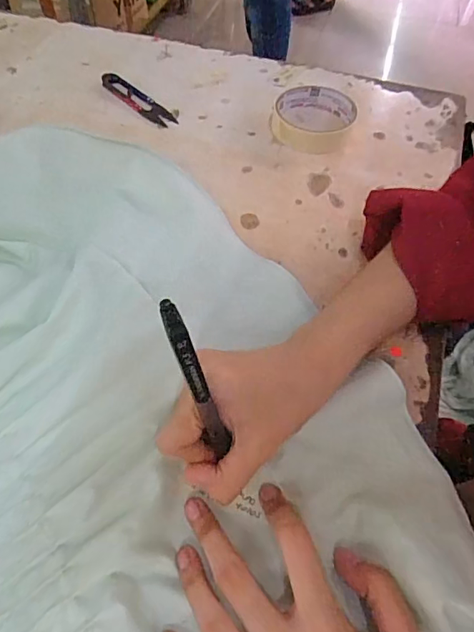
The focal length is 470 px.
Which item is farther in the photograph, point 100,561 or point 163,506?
point 163,506

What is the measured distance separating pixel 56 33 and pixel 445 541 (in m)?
0.663

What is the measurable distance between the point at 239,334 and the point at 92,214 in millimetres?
156

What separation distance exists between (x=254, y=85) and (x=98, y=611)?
1.703ft

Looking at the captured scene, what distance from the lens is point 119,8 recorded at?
4.946 ft

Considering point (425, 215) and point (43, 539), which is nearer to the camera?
point (43, 539)

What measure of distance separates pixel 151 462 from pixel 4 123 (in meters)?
0.408

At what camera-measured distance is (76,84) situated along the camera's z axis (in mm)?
516

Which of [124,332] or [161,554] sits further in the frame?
[124,332]

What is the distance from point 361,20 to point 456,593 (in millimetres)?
2748

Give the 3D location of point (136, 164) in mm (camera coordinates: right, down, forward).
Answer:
(-84, -125, 370)

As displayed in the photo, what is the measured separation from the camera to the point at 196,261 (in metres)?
0.360

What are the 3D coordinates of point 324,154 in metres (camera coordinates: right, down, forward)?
(0.086, -0.162, 0.471)

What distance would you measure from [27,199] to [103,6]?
1.458 metres

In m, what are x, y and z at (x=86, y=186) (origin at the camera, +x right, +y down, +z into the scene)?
(-0.125, -0.107, 0.370)

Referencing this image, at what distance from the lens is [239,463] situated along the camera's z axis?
261mm

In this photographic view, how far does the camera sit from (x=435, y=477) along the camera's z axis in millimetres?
298

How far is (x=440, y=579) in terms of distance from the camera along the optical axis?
25.5cm

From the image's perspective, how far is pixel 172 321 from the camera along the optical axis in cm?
21.0

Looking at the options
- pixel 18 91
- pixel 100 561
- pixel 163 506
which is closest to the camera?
pixel 100 561

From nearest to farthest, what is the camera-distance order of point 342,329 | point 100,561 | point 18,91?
point 100,561 → point 342,329 → point 18,91

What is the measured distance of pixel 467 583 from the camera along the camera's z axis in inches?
10.10

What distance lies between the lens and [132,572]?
10.07 inches
